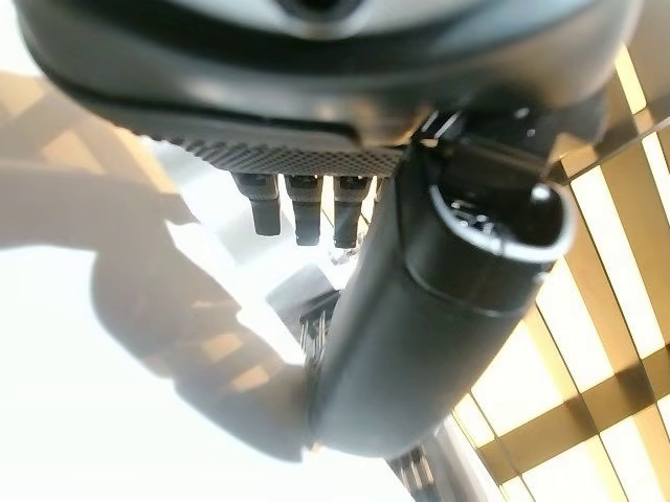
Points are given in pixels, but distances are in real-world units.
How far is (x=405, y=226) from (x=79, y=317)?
0.074 meters

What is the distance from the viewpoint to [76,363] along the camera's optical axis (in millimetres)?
66

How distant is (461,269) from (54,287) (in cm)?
8.5

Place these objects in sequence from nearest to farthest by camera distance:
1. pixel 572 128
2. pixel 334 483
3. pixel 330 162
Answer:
pixel 572 128 < pixel 330 162 < pixel 334 483

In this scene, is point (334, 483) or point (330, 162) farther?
point (334, 483)

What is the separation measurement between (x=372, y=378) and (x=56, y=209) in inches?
3.51

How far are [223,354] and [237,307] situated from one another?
0.065 ft

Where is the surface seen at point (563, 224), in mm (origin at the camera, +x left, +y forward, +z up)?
(-33, 49, 6)

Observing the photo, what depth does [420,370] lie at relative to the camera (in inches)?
2.58

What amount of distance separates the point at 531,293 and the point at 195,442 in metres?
0.080

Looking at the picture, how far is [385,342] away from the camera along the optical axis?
0.063 m

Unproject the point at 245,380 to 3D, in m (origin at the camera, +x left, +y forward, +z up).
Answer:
(0.032, 0.099, -0.035)

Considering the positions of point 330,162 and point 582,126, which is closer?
point 582,126

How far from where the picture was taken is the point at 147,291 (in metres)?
0.089

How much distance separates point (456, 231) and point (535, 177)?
15 mm

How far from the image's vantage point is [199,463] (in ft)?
0.246

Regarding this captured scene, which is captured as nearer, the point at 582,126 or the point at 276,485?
the point at 582,126

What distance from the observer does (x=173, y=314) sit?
0.091 meters

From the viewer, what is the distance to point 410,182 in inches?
2.06

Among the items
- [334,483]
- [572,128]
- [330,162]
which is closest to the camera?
[572,128]

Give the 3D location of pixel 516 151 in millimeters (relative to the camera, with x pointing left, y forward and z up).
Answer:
(-25, 49, 17)

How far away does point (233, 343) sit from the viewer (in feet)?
0.338

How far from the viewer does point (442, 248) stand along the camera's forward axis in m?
0.050
